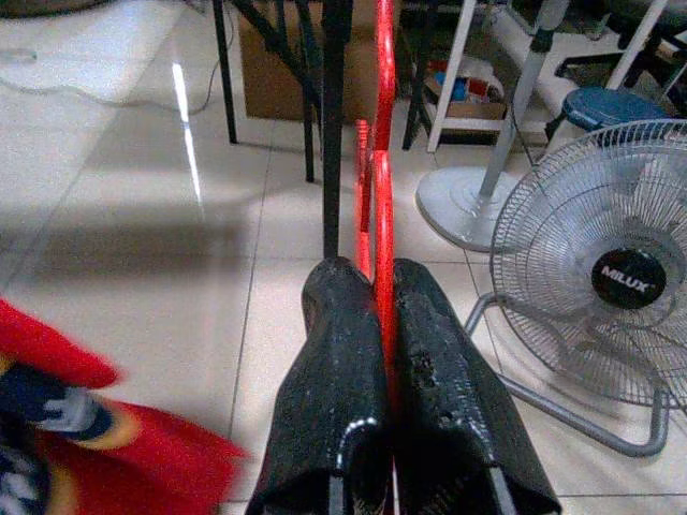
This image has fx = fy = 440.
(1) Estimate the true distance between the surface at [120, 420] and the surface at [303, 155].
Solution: 0.99 metres
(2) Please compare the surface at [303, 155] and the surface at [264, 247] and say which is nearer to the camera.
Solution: the surface at [264, 247]
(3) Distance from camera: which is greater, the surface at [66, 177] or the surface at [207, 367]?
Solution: the surface at [66, 177]
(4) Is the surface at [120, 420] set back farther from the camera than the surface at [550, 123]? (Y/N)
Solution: N
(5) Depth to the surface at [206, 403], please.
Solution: 0.77 metres
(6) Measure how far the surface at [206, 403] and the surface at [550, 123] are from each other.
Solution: 1.08 metres
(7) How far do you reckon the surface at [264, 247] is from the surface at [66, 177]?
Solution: 0.58 metres
